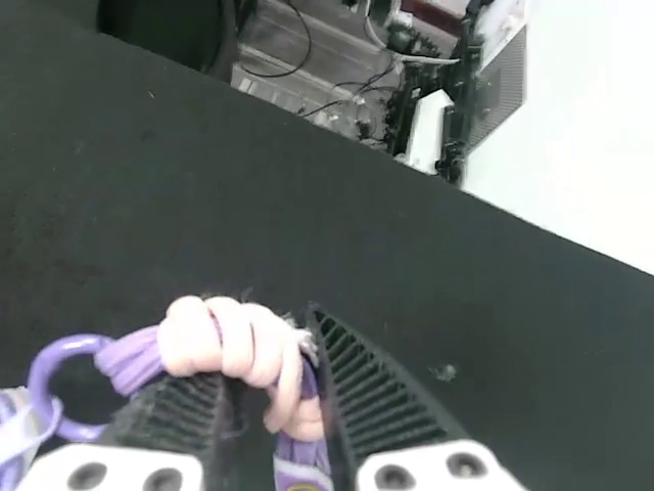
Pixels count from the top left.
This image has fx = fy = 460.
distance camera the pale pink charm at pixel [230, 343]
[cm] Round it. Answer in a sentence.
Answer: In this image, the depth of the pale pink charm at pixel [230, 343] is roughly 10cm.
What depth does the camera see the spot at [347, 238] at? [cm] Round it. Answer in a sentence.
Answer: The camera sees the spot at [347, 238] at a depth of 38cm.
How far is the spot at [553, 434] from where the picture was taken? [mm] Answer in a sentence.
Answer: The estimated depth of the spot at [553, 434] from the camera is 371mm.
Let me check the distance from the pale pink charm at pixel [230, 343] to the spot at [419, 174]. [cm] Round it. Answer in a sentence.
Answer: Measured in 3D, the distance from the pale pink charm at pixel [230, 343] to the spot at [419, 174] is 35cm.
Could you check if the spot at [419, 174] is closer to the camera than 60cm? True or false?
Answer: true
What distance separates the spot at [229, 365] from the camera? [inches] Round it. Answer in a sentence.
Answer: The distance from the camera to the spot at [229, 365] is 4in.
